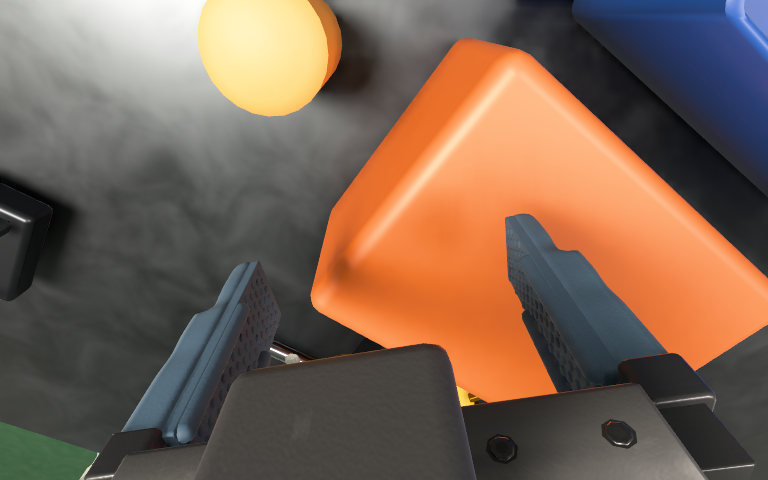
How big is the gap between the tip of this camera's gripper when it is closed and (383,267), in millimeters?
39

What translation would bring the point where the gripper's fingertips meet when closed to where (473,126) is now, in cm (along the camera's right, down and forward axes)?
(3.6, -5.8, 0.6)

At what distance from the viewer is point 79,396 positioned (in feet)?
1.362

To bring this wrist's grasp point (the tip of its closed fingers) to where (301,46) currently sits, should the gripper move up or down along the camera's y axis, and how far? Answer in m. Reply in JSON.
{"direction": "up", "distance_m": 0.099}

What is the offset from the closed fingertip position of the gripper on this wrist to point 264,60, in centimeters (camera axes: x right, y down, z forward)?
(-5.5, -9.3, 2.3)

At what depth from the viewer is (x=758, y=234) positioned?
0.328m

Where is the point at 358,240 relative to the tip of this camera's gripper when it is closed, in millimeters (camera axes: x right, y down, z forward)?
(-13, -11, 36)

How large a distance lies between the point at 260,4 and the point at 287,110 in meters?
0.046

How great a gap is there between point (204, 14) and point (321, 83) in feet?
0.188

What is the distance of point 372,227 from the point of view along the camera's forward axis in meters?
0.190

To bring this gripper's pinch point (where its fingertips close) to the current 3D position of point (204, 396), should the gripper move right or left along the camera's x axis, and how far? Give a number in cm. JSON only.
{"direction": "left", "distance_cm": 4.6}

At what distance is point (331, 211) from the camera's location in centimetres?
30.0

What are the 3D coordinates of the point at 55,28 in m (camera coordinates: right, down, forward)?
(-0.207, -0.133, 0.249)

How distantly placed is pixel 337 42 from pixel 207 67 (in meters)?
0.077

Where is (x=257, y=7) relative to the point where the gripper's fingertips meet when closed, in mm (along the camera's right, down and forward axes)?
(-55, -112, 13)

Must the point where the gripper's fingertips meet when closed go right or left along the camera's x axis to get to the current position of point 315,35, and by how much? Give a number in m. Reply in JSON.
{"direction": "left", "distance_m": 0.032}

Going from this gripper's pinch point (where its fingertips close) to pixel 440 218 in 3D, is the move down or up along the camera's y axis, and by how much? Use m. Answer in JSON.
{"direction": "up", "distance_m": 0.021}

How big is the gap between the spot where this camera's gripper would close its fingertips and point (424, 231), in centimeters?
3.8

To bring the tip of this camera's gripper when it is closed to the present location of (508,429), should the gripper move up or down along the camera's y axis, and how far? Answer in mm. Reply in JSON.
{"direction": "down", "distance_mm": 20}

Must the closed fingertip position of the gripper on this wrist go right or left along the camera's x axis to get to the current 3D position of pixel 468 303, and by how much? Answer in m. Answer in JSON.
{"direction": "right", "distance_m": 0.044}
